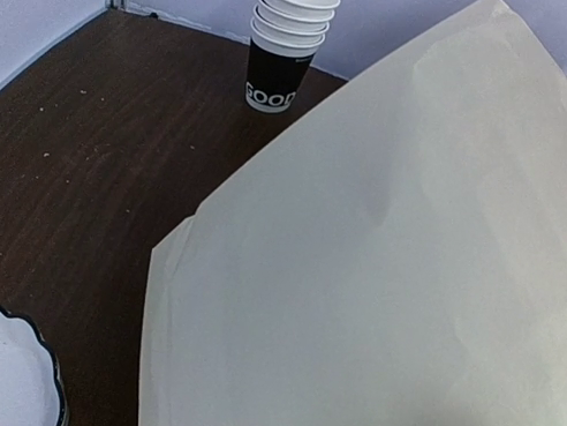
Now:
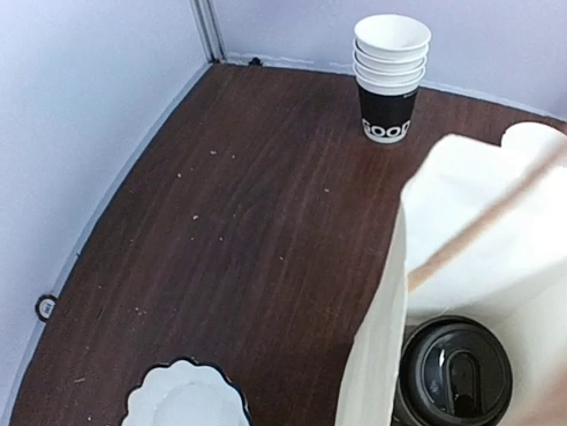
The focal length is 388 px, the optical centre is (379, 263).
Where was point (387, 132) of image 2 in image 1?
[269, 99]
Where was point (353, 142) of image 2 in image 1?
[231, 105]
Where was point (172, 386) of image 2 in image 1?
out of view
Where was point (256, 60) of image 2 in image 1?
[154, 15]
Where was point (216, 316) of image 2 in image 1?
[43, 267]
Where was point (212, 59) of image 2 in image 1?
[111, 5]
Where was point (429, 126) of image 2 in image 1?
[313, 103]
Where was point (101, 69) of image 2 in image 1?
out of view
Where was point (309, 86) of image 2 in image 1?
[200, 45]
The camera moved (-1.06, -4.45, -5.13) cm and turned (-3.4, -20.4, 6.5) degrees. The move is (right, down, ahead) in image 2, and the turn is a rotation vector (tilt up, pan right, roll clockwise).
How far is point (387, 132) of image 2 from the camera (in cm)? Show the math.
Match in image 1: (269, 99)
Lens distortion: too large to triangulate
Estimated depth ≈ 49.9 cm
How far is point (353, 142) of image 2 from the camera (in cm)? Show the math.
Match in image 1: (231, 105)
Lens distortion: too large to triangulate
Estimated depth ≈ 51.7 cm
